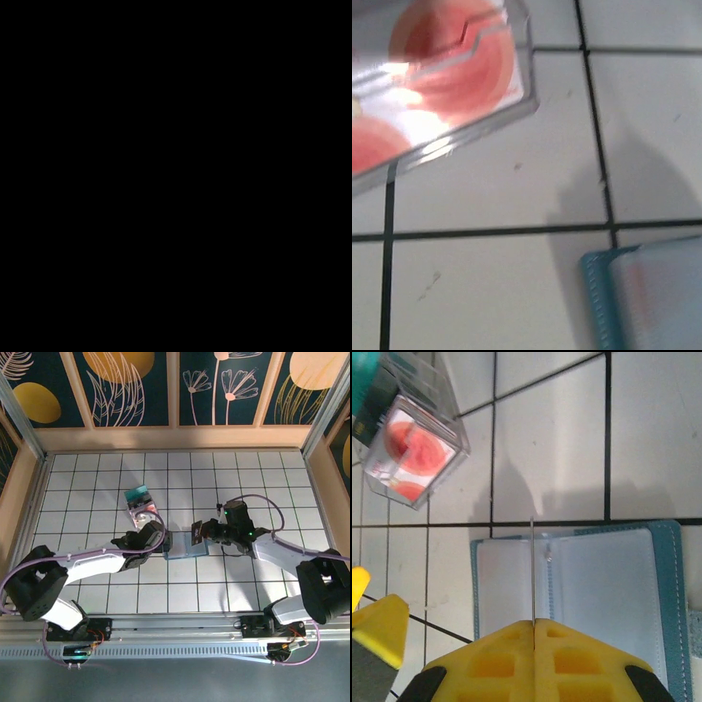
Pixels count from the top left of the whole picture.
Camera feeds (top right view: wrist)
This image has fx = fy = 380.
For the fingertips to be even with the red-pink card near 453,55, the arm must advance 9.4 cm.
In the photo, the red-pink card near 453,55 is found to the left of the gripper.
